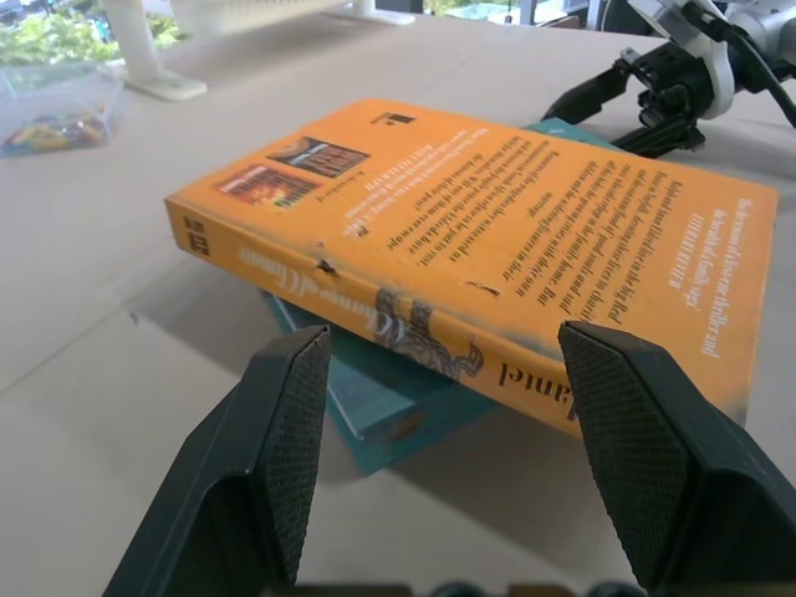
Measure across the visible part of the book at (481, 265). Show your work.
Real size: about 23.2 cm
Opposite edges: (172, 195), (757, 329)
Size in pixels = sqrt((757 - 172)^2 + (329 - 195)^2) = 600 px
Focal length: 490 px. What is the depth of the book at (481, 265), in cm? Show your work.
Depth = focal length * real size / size in pixels = 490 * 23.2 / 600 = 18.9 cm
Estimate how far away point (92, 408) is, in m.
0.214
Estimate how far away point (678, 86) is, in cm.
33.1
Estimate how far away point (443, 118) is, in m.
0.278
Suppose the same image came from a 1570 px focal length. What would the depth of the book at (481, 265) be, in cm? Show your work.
Depth = focal length * real size / size in pixels = 1570 * 23.2 / 600 = 60.7 cm
